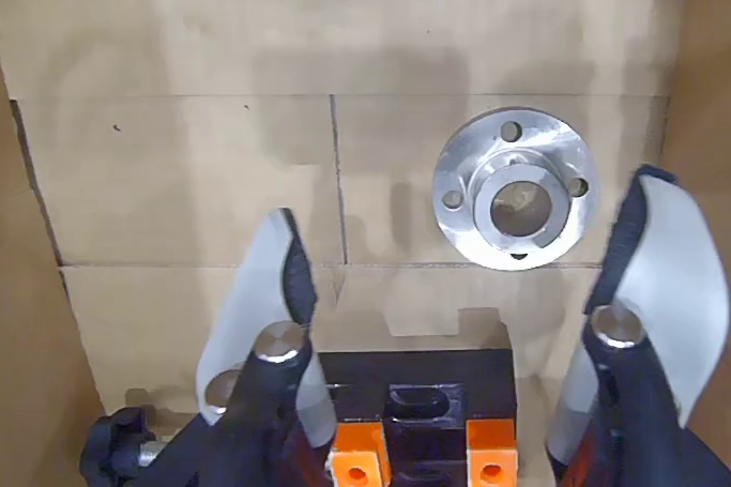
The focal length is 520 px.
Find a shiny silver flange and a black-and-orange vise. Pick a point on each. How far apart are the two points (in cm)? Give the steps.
Shiny silver flange: at (515, 198), depth ≈ 18.1 cm
Black-and-orange vise: at (420, 399), depth ≈ 19.1 cm
Gap across the image ≈ 8.0 cm
Depth gap = 19.1 − 18.1 = 1.0 cm
Total distance = √(gap across the image² + depth gap²) = √(8.0² + 1.0²) = 8.1 cm
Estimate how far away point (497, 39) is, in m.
0.163
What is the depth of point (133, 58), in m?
0.167
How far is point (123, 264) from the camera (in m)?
0.196
